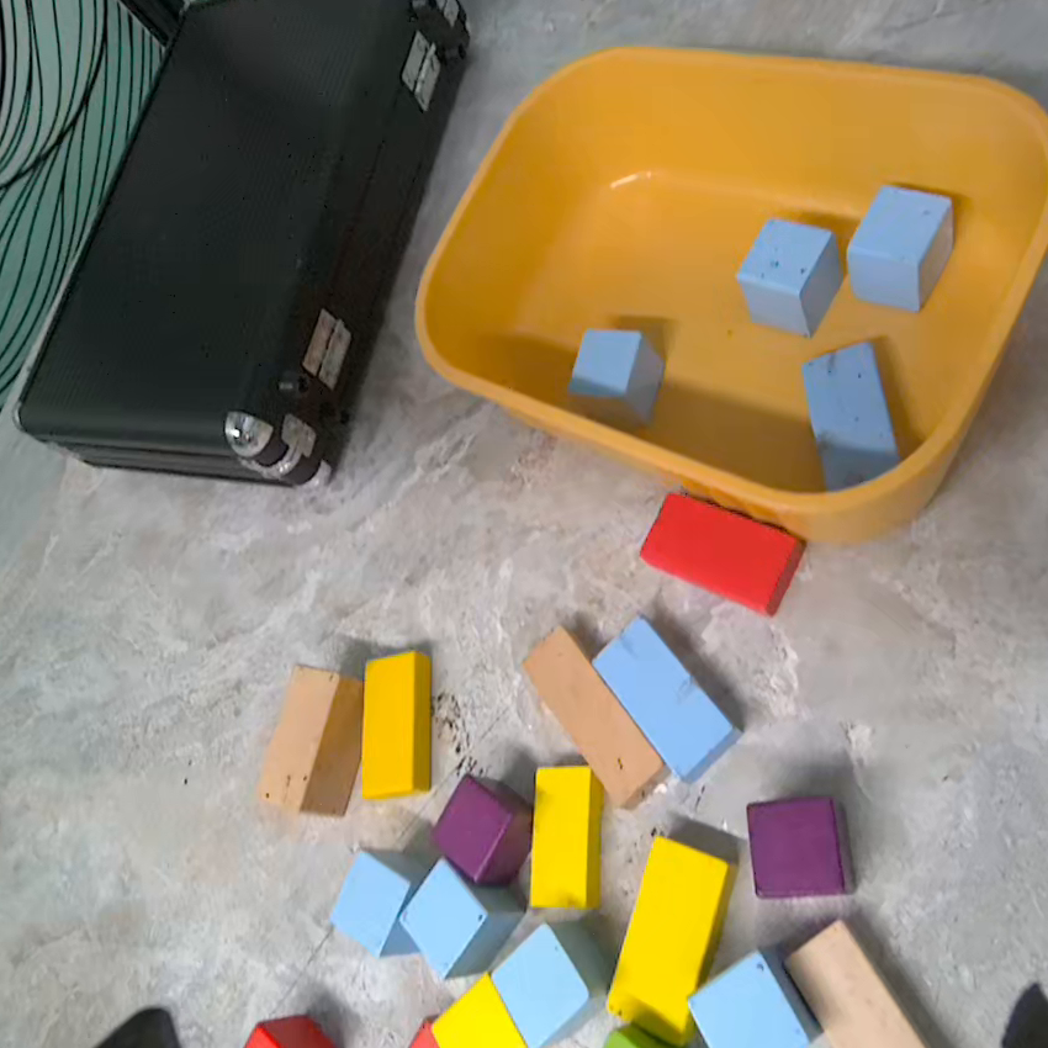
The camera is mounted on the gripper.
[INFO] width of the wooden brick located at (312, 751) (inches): 1.6
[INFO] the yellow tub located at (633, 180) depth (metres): 0.429
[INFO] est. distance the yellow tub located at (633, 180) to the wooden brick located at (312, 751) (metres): 0.307
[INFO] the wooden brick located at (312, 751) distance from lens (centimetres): 37.1
